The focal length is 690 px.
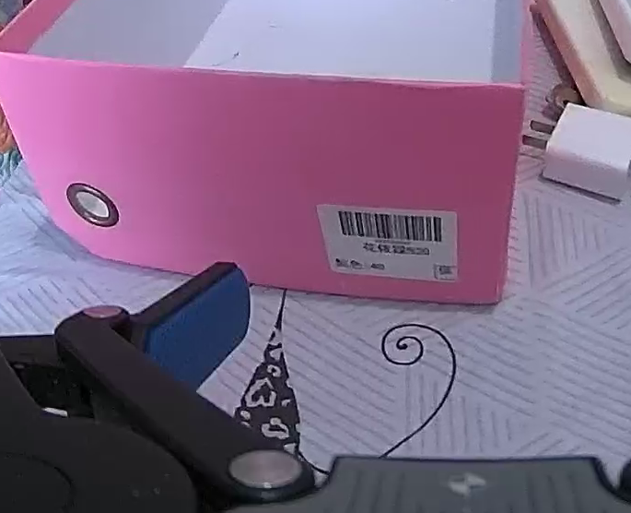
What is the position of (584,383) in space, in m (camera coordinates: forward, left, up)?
(0.239, -0.096, -0.050)

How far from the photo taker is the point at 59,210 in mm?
287

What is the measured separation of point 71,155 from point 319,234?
0.102 meters

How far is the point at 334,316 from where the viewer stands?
27.6 cm

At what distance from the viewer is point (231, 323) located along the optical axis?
0.434ft

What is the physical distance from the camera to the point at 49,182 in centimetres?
27.5

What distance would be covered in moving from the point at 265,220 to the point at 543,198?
131 mm

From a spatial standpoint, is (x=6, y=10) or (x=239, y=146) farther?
(x=6, y=10)

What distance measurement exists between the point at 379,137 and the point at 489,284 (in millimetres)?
80

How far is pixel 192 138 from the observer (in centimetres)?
22.9

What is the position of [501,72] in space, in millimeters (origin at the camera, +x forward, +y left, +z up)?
(369, -104, 103)

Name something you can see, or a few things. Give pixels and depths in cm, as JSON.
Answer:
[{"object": "small cloth-covered table", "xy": [547, 352], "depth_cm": 25.0}, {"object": "empty pink box", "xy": [289, 131], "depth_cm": 21.6}]

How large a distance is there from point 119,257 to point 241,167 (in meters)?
0.096

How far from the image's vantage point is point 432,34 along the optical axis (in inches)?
15.82

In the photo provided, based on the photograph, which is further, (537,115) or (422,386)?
(537,115)

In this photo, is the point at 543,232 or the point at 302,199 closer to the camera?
the point at 302,199

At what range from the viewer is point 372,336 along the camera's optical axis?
0.267 m

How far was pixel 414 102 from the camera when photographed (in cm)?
19.6
